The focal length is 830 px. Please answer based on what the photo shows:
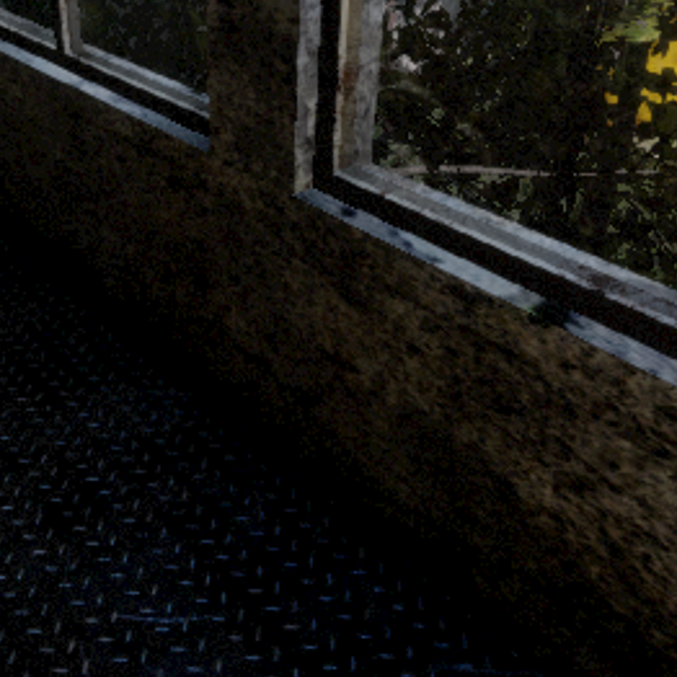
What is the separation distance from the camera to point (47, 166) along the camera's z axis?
3.06 meters

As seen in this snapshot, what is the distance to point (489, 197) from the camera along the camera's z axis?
5571 millimetres

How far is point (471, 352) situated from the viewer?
1.92 metres

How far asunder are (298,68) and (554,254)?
0.70 metres

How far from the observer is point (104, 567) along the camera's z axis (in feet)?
7.52

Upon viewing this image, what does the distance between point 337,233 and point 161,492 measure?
988 mm

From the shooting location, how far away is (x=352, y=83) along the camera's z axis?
6.49 feet

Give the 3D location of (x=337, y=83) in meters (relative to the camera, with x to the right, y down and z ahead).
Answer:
(0.00, -0.62, 1.94)

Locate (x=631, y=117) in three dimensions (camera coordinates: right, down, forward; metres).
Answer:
(3.38, -2.68, 10.16)

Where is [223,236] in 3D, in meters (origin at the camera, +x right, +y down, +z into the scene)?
(-0.34, -0.31, 2.40)

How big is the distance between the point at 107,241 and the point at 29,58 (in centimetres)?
79

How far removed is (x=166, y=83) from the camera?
273 centimetres

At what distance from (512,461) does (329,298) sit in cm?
57

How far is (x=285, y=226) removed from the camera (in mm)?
2185

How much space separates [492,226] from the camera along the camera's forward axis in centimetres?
191

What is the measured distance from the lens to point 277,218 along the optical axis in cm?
219

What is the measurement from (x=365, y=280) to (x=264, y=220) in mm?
360
